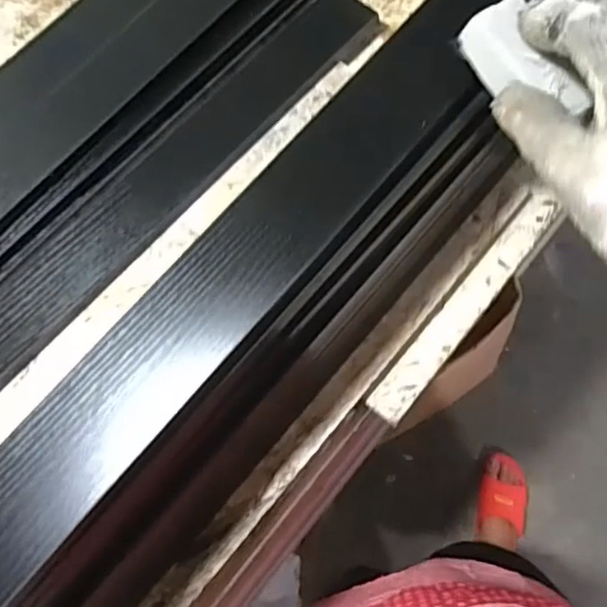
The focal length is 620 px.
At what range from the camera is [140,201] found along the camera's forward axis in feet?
1.680

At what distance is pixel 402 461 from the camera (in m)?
1.295

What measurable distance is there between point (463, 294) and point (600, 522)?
104.1cm

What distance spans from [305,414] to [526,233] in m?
0.220

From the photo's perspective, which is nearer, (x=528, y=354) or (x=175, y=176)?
(x=175, y=176)

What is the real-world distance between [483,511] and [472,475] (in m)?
0.096

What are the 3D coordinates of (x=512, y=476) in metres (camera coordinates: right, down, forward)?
(0.424, 0.346, 1.228)

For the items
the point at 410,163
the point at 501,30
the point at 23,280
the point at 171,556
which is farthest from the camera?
the point at 23,280

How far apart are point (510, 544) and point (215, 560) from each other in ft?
2.920

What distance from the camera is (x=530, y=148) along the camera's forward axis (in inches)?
10.96

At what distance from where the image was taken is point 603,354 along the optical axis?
125.4 centimetres

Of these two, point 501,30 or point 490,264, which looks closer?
point 501,30

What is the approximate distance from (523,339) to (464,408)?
192 millimetres

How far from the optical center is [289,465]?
446 mm

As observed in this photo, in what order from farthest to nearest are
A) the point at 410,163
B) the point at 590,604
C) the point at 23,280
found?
the point at 590,604
the point at 23,280
the point at 410,163

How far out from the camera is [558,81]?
286mm

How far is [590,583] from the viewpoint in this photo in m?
1.255

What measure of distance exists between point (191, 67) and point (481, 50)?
305 mm

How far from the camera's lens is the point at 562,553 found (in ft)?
4.172

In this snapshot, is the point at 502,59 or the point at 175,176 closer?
the point at 502,59

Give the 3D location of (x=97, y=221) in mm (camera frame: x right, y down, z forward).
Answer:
(-158, -66, 513)

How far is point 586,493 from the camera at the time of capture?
1267 mm

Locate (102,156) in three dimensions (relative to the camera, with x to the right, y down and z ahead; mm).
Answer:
(-157, -119, 520)
